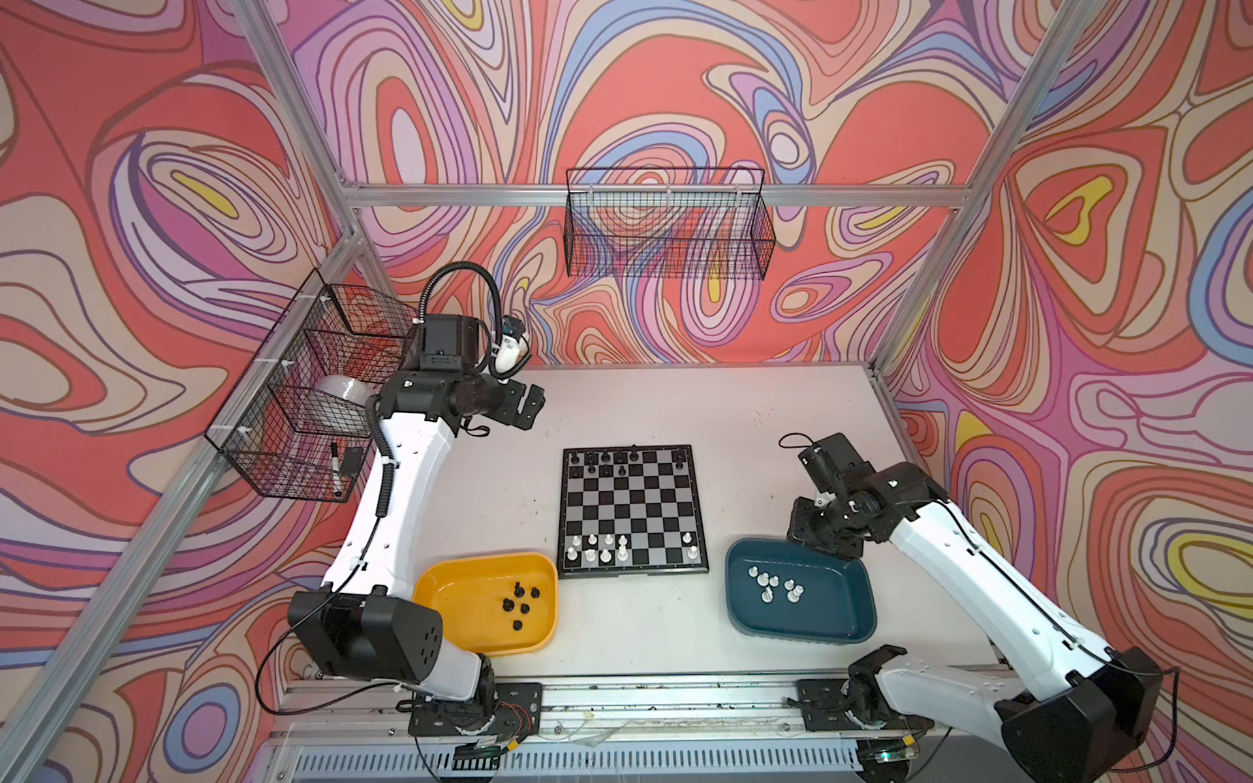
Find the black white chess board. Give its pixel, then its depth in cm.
(625, 510), 95.6 cm
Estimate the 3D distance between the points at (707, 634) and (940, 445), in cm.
66.2
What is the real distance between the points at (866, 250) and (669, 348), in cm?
49.8
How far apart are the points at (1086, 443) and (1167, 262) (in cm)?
25.3
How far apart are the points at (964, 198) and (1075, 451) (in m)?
0.521
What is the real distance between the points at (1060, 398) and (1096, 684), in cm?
52.1
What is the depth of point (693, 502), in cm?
97.0
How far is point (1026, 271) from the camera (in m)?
0.816
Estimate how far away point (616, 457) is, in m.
1.033
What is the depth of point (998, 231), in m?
0.873
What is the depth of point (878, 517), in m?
0.533
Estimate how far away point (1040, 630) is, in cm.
42.1
